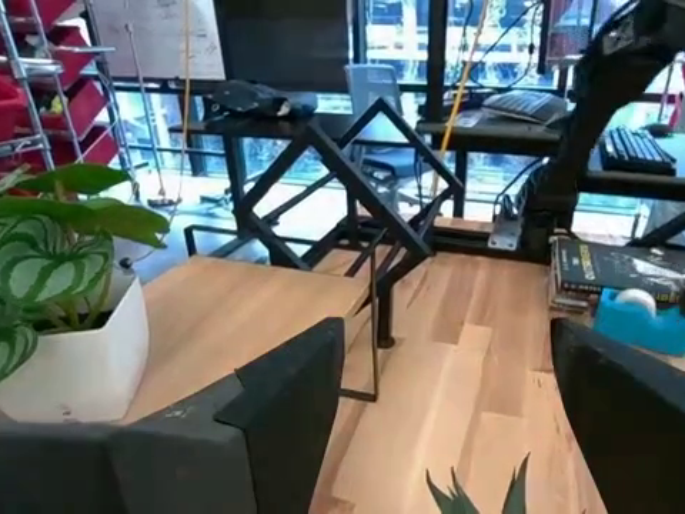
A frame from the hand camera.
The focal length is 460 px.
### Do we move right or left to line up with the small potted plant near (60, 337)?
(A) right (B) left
B

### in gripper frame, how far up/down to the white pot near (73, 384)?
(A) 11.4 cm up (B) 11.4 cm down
B

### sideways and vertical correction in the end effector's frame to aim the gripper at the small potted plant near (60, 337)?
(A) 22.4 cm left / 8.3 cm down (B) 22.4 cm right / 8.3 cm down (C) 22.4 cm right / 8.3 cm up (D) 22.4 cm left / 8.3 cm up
A

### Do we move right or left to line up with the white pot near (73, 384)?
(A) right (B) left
B

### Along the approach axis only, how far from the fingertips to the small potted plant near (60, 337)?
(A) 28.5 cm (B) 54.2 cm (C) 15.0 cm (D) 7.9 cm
C

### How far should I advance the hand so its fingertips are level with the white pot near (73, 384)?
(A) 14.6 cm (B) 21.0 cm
A

